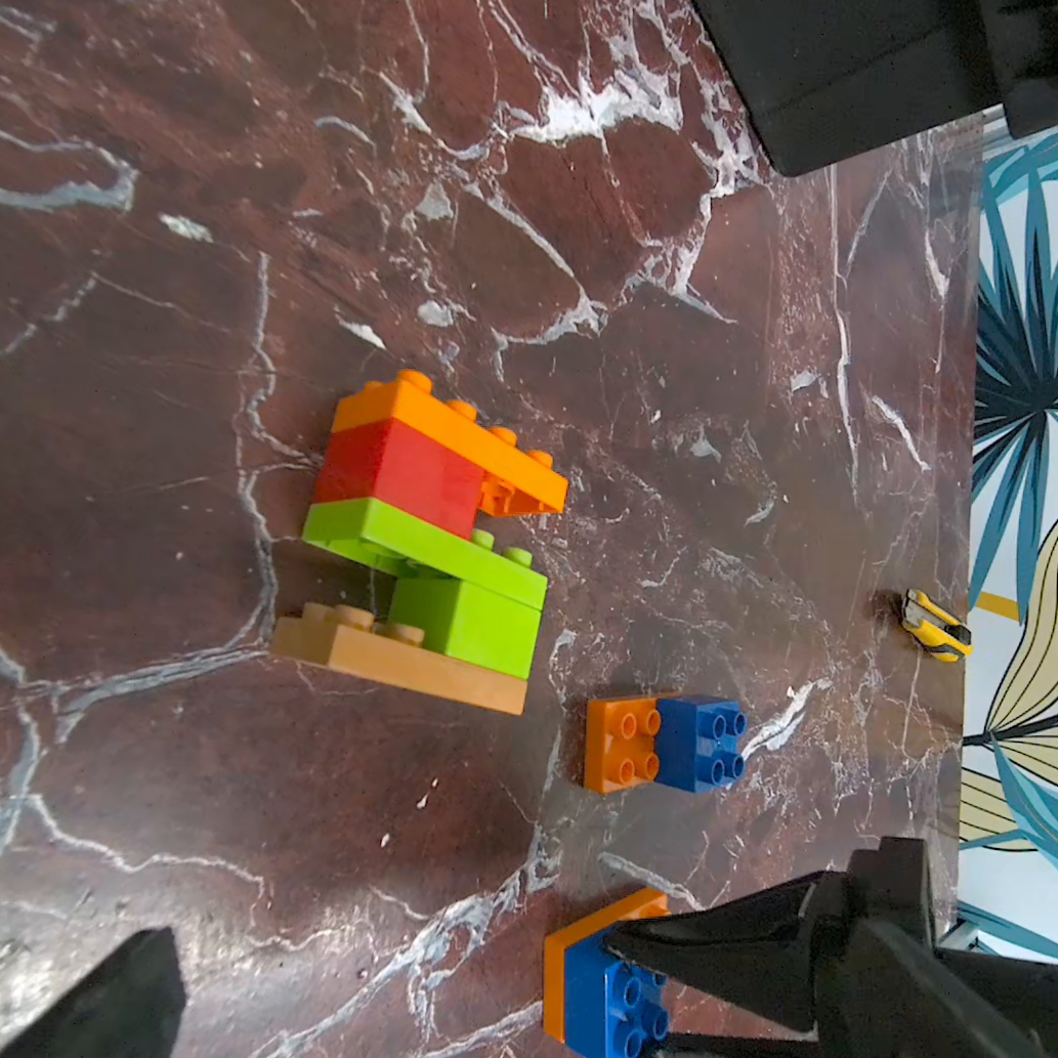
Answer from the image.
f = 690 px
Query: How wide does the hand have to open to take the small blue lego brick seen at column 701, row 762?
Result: 3.5 cm.
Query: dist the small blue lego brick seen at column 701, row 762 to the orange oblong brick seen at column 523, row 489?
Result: 13.5 cm.
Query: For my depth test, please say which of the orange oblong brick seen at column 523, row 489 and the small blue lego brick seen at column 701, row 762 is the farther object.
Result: The small blue lego brick.
